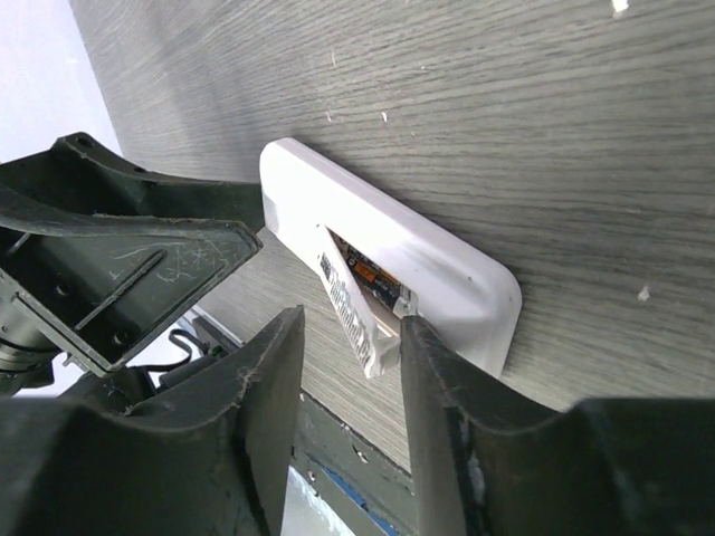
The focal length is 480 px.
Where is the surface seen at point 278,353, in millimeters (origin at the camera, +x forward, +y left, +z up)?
(108, 18, -19)

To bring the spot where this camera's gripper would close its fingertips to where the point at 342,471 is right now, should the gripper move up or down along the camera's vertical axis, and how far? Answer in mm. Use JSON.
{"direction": "down", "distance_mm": 119}

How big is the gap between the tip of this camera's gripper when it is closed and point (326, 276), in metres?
0.033

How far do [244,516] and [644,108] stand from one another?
10.6 centimetres

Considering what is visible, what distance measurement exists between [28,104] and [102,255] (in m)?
0.507

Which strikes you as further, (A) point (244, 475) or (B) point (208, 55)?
(B) point (208, 55)

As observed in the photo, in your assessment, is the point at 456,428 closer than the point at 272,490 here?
Yes

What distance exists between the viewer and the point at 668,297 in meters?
0.105

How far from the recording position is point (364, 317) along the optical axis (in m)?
0.150

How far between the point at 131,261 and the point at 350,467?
191 mm

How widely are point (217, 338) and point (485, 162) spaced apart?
1.240 ft

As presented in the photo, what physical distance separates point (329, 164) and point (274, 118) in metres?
0.056

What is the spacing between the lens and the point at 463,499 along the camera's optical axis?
0.206 ft

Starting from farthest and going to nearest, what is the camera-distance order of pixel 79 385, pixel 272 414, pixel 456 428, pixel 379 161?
pixel 79 385
pixel 379 161
pixel 272 414
pixel 456 428

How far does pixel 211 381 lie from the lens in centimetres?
9.0

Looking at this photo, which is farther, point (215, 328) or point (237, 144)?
point (215, 328)

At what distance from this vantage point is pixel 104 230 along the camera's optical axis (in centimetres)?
18.5

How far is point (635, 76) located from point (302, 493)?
0.412 meters

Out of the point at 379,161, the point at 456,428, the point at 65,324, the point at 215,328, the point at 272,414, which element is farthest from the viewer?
the point at 215,328

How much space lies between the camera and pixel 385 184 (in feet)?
0.571

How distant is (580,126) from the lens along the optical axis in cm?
10.7

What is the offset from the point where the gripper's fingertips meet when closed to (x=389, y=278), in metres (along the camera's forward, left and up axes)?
(0.006, -0.012, 0.014)

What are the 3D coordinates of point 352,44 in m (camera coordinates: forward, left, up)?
(0.161, 0.002, 0.075)

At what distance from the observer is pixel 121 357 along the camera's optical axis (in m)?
0.203

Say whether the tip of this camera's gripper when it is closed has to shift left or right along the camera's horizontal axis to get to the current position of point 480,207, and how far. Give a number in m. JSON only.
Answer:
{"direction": "right", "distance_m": 0.038}

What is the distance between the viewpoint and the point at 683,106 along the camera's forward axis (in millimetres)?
90

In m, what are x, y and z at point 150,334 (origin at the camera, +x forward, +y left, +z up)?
(0.203, 0.087, -0.028)
